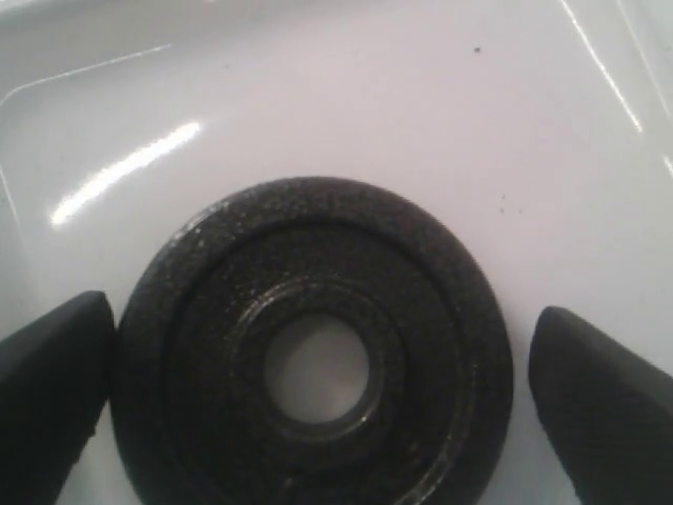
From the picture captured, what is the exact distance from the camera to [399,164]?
6.18 inches

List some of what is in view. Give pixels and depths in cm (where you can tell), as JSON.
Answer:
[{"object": "white tray", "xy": [422, 126], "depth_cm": 16.0}, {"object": "black plate", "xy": [422, 338]}]

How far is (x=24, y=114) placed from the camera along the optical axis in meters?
0.155

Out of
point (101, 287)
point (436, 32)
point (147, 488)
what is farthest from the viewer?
point (436, 32)

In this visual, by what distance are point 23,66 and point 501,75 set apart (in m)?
0.147

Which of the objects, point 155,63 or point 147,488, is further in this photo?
point 155,63

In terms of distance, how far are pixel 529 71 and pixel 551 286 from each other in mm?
69

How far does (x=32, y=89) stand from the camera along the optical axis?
156mm

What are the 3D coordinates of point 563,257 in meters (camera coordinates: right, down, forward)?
(0.067, 0.008, 0.153)

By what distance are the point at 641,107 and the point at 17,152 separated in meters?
0.191

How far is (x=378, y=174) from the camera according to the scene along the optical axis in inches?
6.13

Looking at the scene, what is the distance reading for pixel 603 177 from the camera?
0.160 metres

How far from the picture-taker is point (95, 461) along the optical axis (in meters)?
0.134

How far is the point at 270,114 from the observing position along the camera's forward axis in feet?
0.521

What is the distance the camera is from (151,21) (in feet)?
0.532

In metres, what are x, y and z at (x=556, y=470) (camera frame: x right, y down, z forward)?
(0.059, 0.064, 0.138)

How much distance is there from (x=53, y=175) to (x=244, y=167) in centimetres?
5.5
